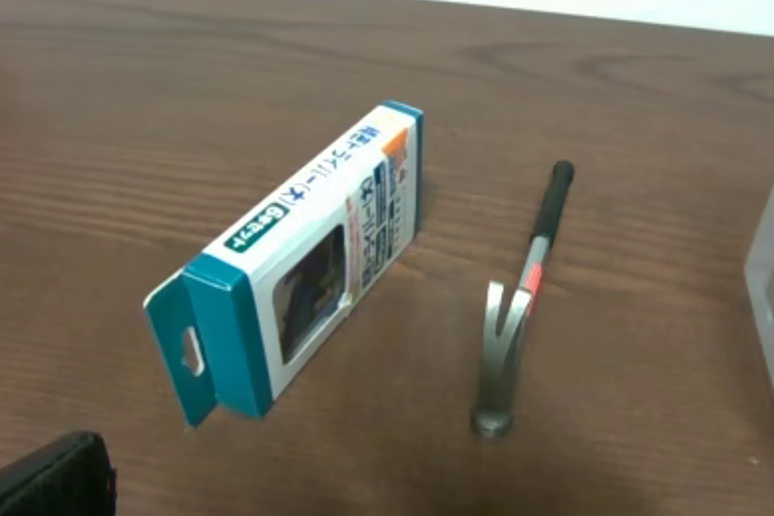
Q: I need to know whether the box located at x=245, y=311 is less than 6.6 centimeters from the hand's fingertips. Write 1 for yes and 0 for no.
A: 0
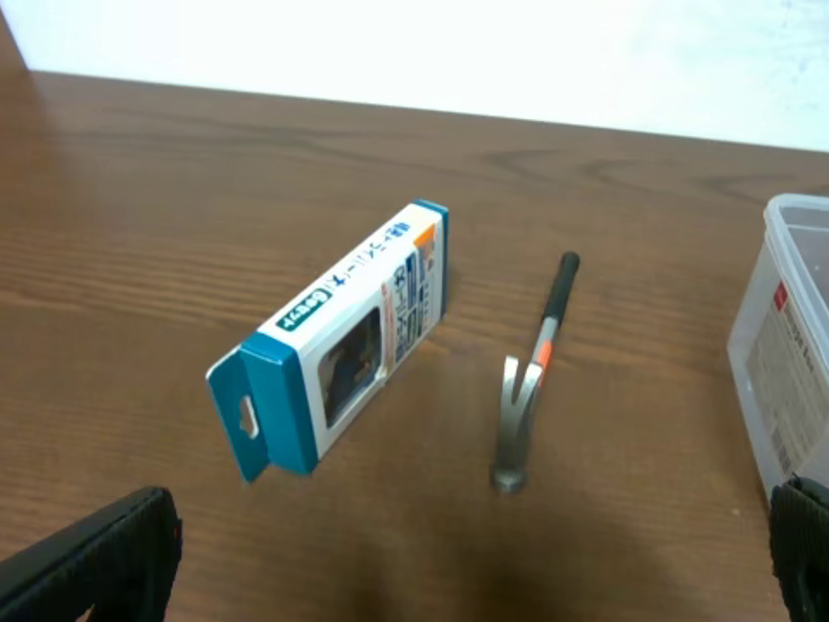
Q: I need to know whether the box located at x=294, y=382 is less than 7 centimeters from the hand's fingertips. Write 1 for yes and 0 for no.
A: 0
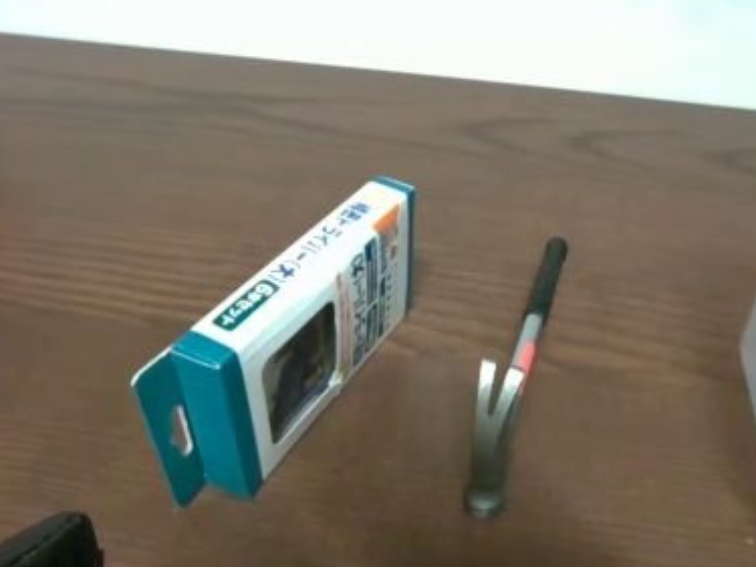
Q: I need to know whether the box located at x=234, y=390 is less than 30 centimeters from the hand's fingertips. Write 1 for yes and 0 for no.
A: 1
